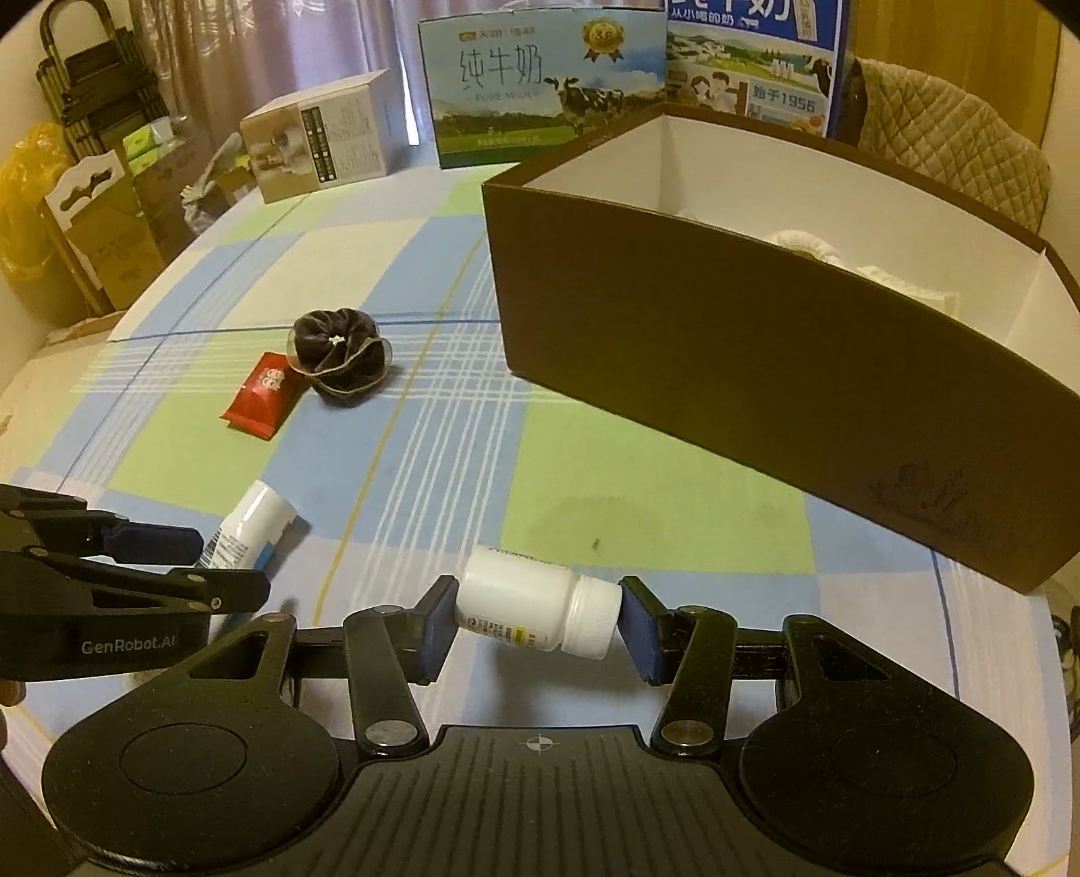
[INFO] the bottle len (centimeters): 4.2
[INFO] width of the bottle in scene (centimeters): 2.3
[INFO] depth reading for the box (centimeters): 19.6
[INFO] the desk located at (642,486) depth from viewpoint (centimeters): 24.2
